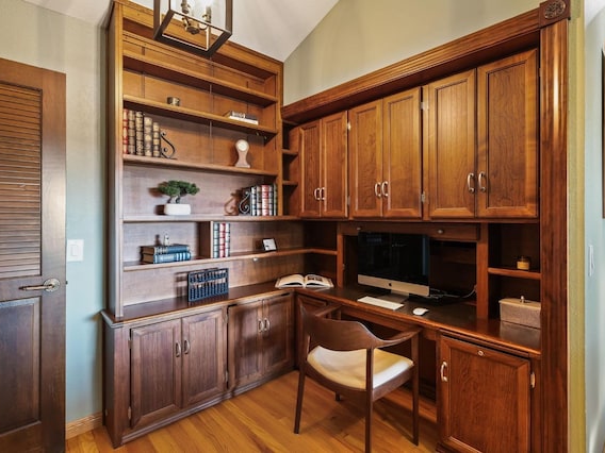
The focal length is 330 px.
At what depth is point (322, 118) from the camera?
9.39 ft

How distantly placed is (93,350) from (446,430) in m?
2.27

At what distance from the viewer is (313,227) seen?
3.47m

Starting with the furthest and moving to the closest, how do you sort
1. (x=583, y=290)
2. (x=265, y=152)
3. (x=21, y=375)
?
1. (x=265, y=152)
2. (x=21, y=375)
3. (x=583, y=290)

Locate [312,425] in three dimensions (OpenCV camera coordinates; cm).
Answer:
(7, 133, 220)

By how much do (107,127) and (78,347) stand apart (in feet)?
4.79

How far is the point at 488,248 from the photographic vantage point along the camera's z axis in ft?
6.57

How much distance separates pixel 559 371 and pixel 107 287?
2.62 metres

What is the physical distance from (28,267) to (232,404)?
161 cm

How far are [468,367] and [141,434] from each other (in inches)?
79.8

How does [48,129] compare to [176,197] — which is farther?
[176,197]

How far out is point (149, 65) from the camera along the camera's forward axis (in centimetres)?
229

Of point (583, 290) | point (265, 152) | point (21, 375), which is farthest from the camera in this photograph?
point (265, 152)

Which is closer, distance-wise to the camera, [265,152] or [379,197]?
[379,197]

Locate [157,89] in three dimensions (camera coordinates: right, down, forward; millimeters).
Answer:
(-1093, -1032, 2499)

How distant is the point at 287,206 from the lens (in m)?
3.27

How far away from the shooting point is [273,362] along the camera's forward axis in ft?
9.08

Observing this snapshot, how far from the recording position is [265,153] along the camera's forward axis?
3.15 metres

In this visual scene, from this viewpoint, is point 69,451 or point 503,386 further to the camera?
point 69,451

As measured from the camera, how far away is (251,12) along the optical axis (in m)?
2.57

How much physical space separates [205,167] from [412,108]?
5.07 ft

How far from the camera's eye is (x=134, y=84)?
2401mm

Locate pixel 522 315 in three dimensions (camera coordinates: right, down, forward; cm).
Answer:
(123, 50, 183)
